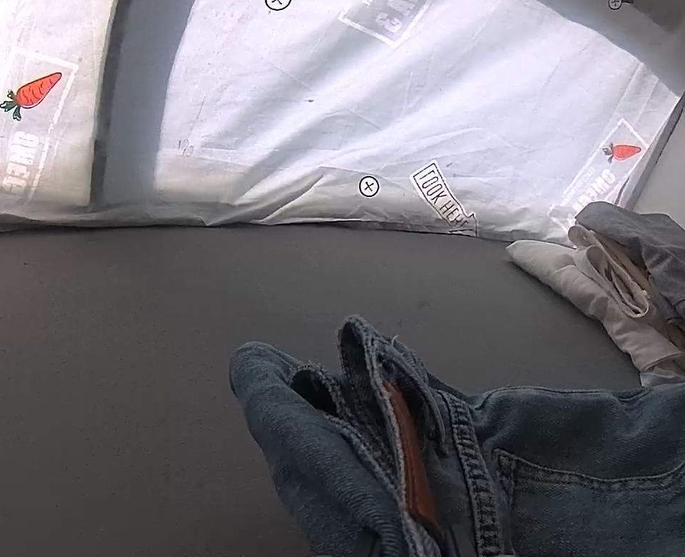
What distance separates the surface at (x=41, y=46) from the camera? -> 458 millimetres
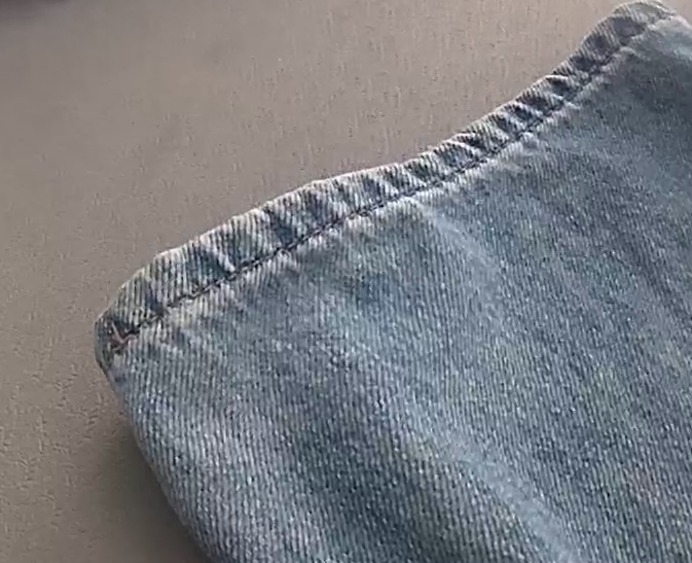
What distance separates the surface at (x=247, y=508) from the camera? -> 143 millimetres
